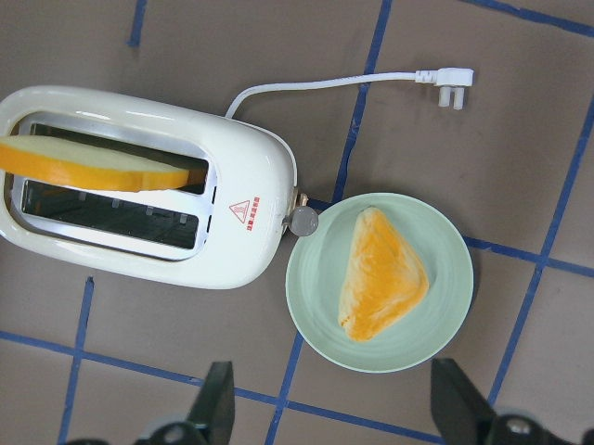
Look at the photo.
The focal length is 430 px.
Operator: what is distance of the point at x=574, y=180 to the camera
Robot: about 454 mm
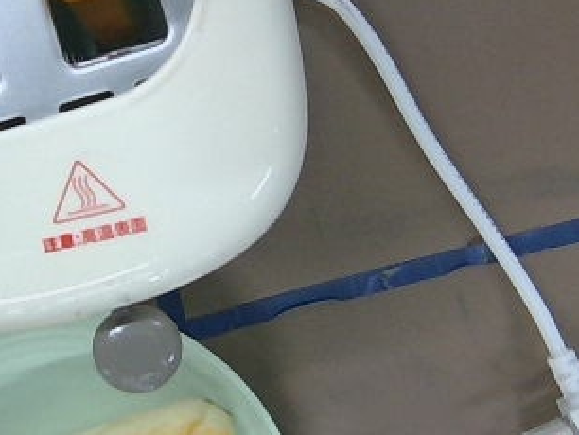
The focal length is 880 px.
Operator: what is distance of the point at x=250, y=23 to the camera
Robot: about 201 mm
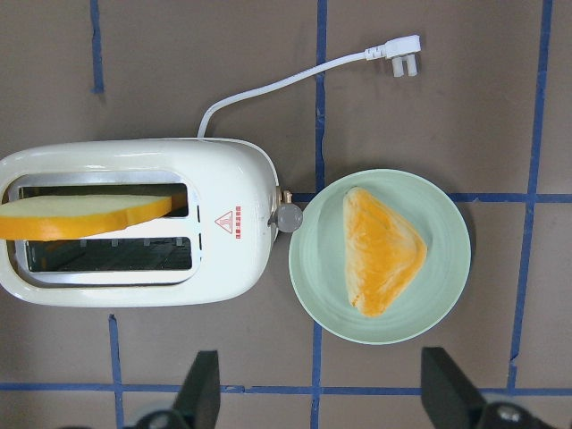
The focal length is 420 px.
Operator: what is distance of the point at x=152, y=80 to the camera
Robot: about 449 mm
